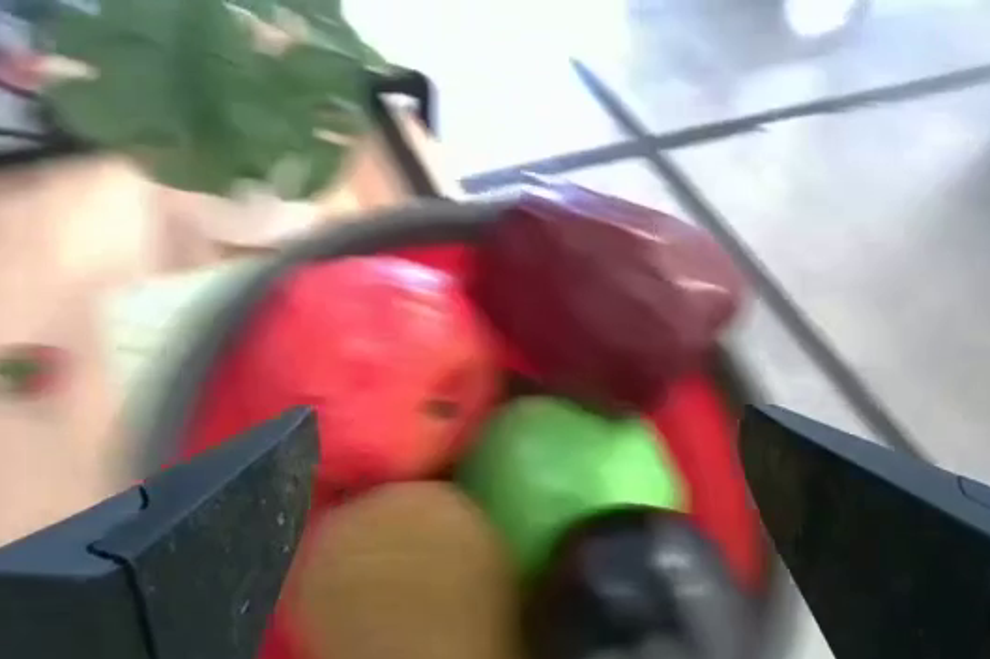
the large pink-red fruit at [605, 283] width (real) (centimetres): 7
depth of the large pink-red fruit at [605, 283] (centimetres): 17
